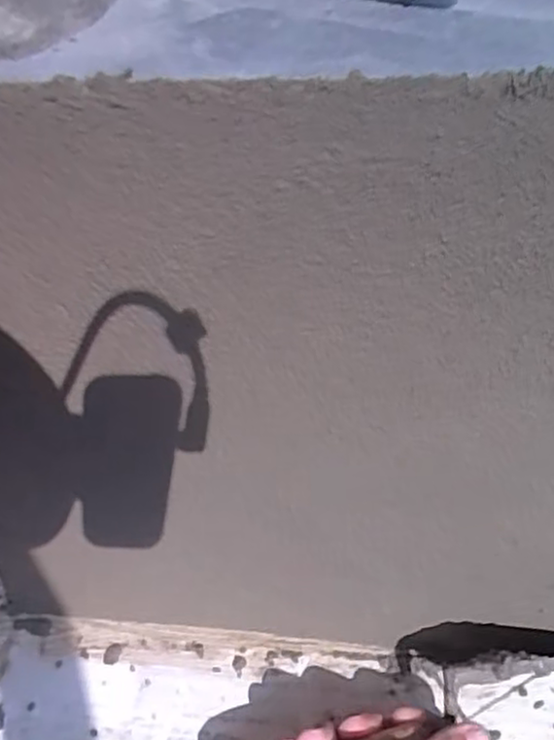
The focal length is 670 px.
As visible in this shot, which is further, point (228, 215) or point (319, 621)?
point (319, 621)

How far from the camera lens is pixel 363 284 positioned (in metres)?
0.270

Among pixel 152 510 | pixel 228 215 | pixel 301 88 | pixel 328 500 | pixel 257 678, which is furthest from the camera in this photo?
pixel 257 678

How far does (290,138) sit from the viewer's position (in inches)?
9.36

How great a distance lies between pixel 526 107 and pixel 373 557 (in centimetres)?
27.4

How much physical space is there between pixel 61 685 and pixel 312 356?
12.74 inches

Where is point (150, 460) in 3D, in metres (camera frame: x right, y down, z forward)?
(-0.070, 0.050, 0.378)

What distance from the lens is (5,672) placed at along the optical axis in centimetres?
48.4

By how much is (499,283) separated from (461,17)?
16.3 centimetres

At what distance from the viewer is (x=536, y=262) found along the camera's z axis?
246 millimetres

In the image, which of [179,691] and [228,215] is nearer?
[228,215]

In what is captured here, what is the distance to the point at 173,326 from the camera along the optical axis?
1.008ft

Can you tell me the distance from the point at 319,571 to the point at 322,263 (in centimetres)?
22.7

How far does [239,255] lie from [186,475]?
0.499ft

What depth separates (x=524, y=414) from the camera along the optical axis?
0.298m

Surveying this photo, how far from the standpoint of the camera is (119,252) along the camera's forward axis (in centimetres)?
28.5

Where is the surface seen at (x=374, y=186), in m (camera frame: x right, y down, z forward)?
(0.036, -0.067, 0.241)

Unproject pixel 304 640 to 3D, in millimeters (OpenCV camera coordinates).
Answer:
(20, 188, 475)

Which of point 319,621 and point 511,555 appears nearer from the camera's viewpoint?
point 511,555

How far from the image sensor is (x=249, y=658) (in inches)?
18.54

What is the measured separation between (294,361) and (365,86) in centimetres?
12.8

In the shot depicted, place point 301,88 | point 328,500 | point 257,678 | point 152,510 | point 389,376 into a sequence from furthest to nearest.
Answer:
point 257,678 > point 152,510 > point 328,500 > point 389,376 > point 301,88

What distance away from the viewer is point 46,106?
0.822 feet
